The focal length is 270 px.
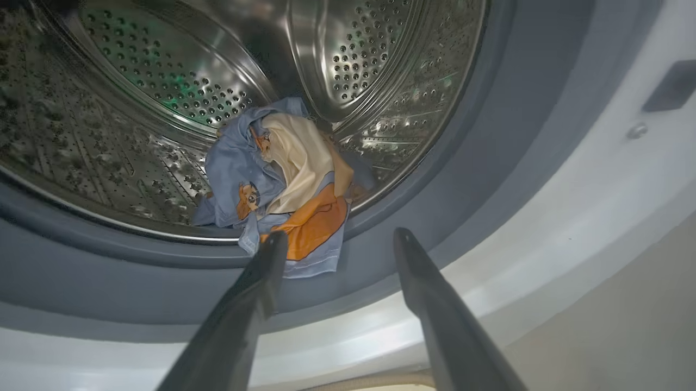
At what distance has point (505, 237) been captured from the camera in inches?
5.98

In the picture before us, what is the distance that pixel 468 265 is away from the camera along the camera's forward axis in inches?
6.73

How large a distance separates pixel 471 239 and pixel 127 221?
9.75 inches

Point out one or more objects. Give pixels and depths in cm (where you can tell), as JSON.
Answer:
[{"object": "clothes", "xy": [288, 173], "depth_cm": 26.8}, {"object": "steel drum", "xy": [164, 82], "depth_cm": 38.7}, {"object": "grey-blue gasket", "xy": [489, 136]}]

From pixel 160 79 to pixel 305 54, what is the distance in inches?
8.58

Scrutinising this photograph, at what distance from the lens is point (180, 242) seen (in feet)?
0.724

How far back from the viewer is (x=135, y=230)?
8.06 inches

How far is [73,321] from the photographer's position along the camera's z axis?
0.140 metres

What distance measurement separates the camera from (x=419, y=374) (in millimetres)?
300

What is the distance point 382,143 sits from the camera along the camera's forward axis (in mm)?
441

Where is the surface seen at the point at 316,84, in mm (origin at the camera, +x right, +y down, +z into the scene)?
(-52, -175, 440)

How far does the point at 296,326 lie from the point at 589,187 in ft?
0.637

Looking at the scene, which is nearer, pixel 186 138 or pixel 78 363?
pixel 78 363

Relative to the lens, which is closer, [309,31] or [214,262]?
[214,262]

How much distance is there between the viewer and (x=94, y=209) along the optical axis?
0.632ft

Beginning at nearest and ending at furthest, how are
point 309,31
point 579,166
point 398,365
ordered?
1. point 579,166
2. point 398,365
3. point 309,31

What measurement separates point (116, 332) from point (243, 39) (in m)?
0.369

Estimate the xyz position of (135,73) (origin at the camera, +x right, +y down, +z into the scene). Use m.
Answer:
(-0.304, -0.168, 0.369)
